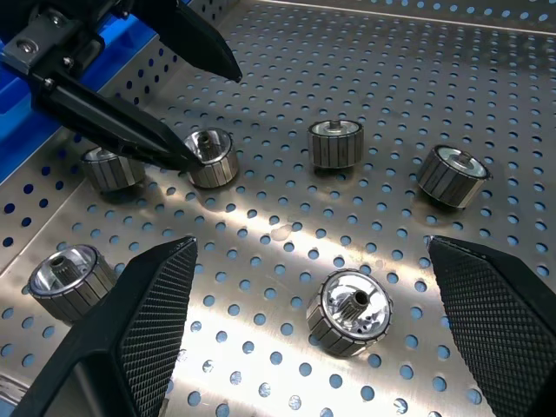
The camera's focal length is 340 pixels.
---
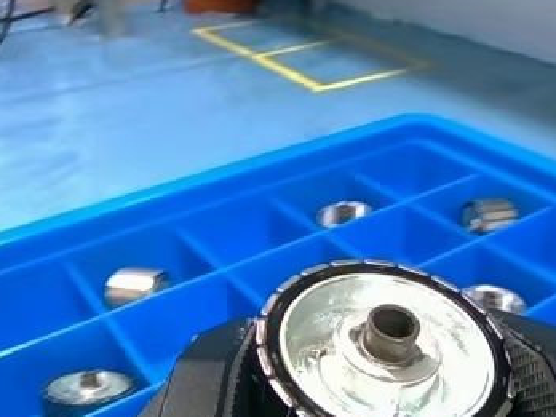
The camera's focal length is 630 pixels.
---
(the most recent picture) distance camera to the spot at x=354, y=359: 8 cm
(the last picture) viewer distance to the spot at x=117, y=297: 27 cm
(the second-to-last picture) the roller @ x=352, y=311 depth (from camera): 16 cm
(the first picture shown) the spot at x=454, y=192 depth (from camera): 21 cm
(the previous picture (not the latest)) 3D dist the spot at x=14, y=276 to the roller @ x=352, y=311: 21 cm
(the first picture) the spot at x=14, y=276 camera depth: 21 cm
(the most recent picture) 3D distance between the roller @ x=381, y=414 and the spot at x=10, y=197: 43 cm
